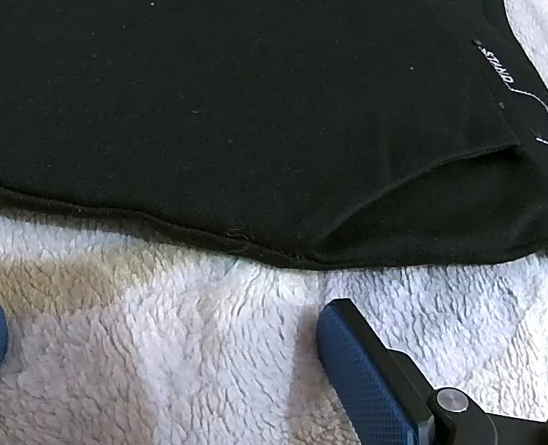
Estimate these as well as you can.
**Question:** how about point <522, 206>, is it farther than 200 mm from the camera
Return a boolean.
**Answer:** False

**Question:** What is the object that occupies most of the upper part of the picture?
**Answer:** A black fabric garment.

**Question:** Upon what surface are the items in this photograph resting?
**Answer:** A pale, fleecy blanket or towel.

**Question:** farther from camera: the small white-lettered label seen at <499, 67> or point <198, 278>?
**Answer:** The small white-lettered label seen at <499, 67>

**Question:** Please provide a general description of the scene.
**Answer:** A black fabric garment with small white lettering near its right side lies on a pale, fluffy textile. A blue and black gripper finger extends into view at the lower right, and a small portion of another blue object is visible at the left edge.

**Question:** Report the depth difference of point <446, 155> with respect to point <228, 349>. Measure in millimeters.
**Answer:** Approximately 38 mm

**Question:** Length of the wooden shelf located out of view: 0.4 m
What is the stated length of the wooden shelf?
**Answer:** 0.4 m

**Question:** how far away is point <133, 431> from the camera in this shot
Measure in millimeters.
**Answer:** Approximately 89 mm

